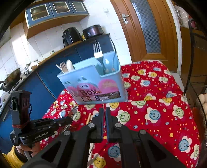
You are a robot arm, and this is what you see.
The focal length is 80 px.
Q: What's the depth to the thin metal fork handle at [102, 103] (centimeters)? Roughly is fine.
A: roughly 24 cm
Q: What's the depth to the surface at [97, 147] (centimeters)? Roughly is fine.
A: roughly 15 cm
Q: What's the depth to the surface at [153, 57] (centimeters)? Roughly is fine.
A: roughly 103 cm
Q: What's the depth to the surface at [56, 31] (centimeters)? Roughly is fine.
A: roughly 86 cm
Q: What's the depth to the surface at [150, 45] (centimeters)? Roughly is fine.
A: roughly 94 cm
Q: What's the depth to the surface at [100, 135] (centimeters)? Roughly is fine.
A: roughly 7 cm
